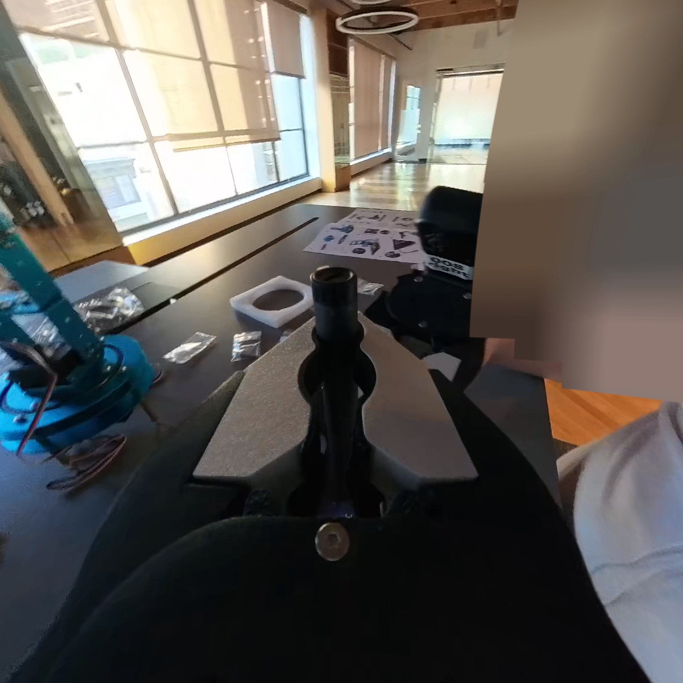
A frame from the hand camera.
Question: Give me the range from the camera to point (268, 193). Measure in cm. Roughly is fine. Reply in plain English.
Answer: Relative to the camera, point (268, 193) sits at a depth of 500 centimetres.

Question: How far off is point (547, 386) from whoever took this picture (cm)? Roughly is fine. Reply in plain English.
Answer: The distance between the lens and point (547, 386) is 159 centimetres.

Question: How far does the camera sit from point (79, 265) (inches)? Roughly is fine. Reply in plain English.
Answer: The camera is separated from point (79, 265) by 95 inches.

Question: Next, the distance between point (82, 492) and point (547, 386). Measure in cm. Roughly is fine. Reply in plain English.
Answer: Point (82, 492) and point (547, 386) sit about 192 centimetres from each other.

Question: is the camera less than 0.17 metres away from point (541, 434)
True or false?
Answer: False

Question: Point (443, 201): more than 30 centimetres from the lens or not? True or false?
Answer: False

